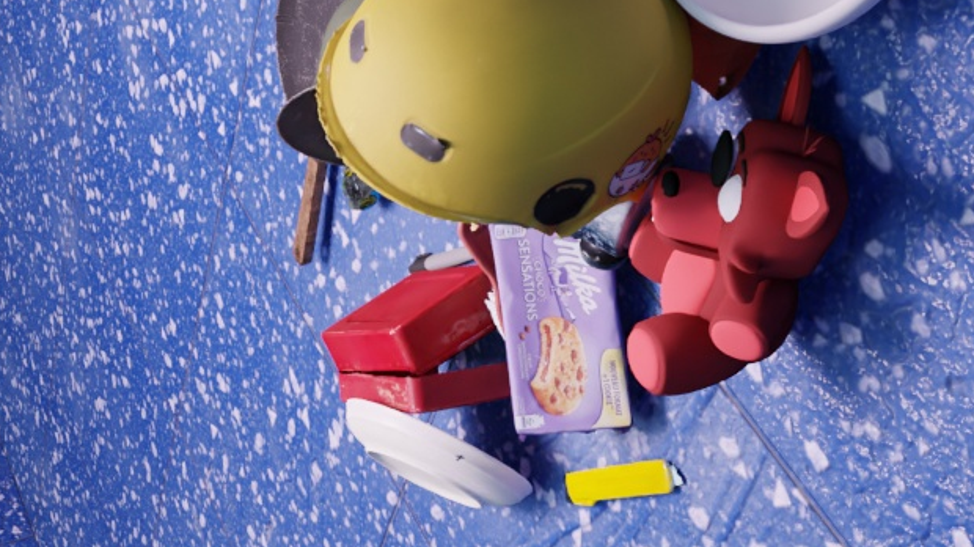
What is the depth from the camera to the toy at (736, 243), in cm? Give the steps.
Opposite edges: (807, 48), (642, 387)
Real span across the line of sight ~ 24.0 cm
Apparent span = sqrt((807 - 642)**2 + (387 - 48)**2) = 377 px
Focal length ~ 1440 px
Distance = focal length * real span / apparent span = 1440 * 24.0 / 377 = 91.7 cm
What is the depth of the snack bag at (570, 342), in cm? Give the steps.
Opposite edges: (532, 229), (560, 433)
Real span across the line of sight ~ 16.0 cm
Apparent span = sqrt((560 - 532)**2 + (433 - 229)**2) = 206 px
Distance = focal length * real span / apparent span = 1440 * 16.0 / 206 = 111.8 cm
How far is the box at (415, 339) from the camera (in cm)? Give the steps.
Opposite edges: (332, 358), (494, 324)
Real span across the line of sight ~ 14.9 cm
Apparent span = sqrt((494 - 332)**2 + (358 - 324)**2) = 166 px
Distance = focal length * real span / apparent span = 1440 * 14.9 / 166 = 129.3 cm
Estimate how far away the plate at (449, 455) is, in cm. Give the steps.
Opposite edges: (345, 410), (526, 497)
Real span across the line of sight ~ 17.8 cm
Apparent span = sqrt((526 - 345)**2 + (497 - 410)**2) = 201 px
Distance = focal length * real span / apparent span = 1440 * 17.8 / 201 = 127.5 cm
